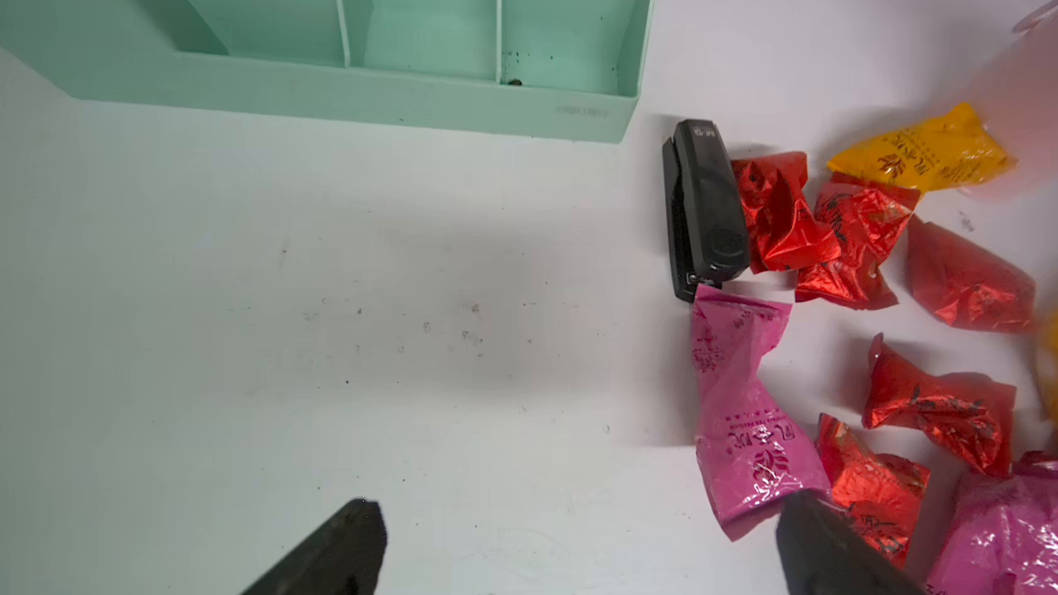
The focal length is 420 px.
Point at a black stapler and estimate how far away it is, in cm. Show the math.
Location: (705, 219)
Edge pixels: (698, 120), (712, 285)
Size in the image = sqrt((712 - 698)**2 + (285 - 120)**2) = 166 px
True size ~ 9.9 cm
Distance from the camera = focal length * true size / size in the image = 420 * 9.9 / 166 = 25.0 cm
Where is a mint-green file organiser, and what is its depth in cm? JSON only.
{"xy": [389, 16], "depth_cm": 25.1}
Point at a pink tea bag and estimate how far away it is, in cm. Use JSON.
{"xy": [755, 453], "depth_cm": 18.4}
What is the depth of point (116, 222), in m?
0.226
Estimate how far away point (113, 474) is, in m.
0.196
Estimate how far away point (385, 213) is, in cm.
24.9
